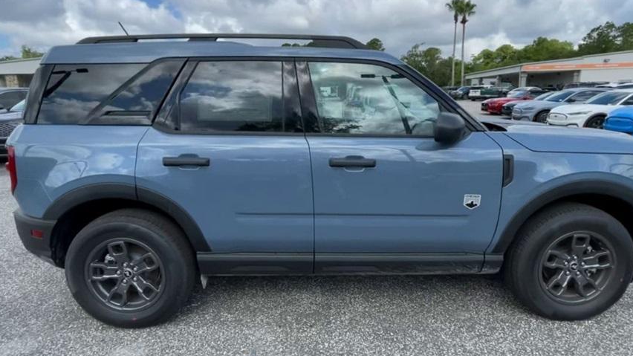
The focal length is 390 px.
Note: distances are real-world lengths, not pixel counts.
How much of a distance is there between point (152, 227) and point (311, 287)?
1290 millimetres

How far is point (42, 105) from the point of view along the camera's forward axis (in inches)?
103

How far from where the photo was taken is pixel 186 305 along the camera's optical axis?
294cm

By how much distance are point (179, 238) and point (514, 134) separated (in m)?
2.33

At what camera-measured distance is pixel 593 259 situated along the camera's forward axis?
2.53 m

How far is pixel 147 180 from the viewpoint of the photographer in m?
2.46

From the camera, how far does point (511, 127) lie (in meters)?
2.88

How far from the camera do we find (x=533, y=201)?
7.93ft

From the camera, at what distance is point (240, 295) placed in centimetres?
304

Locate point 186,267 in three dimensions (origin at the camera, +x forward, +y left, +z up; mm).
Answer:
(2588, 844, -587)

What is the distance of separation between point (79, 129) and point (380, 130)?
6.25ft

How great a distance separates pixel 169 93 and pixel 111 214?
2.85 feet

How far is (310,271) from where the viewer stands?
8.53ft

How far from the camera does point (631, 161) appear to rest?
2433 millimetres

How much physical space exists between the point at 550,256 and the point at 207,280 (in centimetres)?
255

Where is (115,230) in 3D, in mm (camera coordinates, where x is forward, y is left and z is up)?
(2543, 1264, -335)

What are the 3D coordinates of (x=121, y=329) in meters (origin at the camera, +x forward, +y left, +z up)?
(2.69, 1.31, -1.02)

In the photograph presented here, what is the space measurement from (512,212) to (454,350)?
936 mm
